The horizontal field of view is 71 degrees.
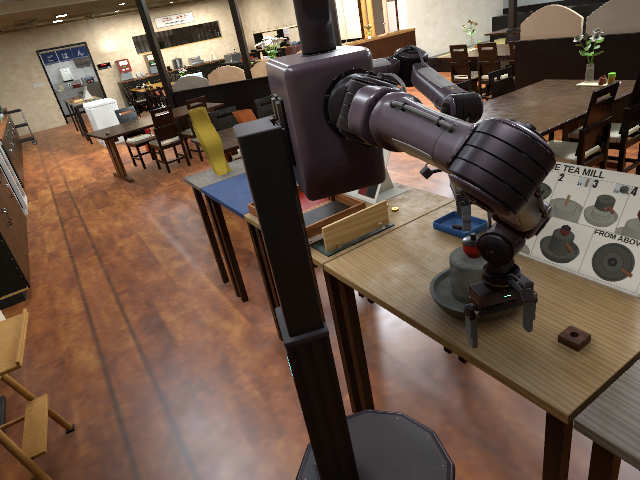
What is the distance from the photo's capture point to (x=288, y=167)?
93.1 centimetres

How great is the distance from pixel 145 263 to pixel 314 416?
9.952 feet

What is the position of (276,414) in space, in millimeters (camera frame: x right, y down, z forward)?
(-203, 813, 2101)

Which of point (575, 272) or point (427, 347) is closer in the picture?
point (575, 272)

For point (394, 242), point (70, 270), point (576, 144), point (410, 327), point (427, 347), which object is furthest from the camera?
point (70, 270)

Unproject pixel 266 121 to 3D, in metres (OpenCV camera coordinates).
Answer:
(-0.115, -0.254, 0.967)

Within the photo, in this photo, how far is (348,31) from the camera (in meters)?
11.488

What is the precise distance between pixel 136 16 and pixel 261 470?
15.712 m

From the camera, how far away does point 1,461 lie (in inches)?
84.57

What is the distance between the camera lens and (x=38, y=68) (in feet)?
43.470

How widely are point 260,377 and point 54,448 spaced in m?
1.021

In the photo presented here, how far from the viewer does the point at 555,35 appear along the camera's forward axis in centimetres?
469.6

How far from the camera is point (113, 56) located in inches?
558.16

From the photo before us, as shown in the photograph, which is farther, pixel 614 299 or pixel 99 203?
pixel 99 203

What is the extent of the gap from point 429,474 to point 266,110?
450.0 cm

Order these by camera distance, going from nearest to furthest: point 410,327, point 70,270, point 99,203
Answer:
point 410,327, point 70,270, point 99,203

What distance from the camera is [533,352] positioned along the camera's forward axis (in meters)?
1.054

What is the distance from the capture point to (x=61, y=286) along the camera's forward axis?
12.272 feet

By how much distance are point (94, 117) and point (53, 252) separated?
5274mm

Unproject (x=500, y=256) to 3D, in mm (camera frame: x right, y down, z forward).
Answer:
(317, 29, 792)

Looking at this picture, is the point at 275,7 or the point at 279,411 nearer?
the point at 279,411

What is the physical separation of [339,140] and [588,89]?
11.943ft

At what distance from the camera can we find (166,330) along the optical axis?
2884mm
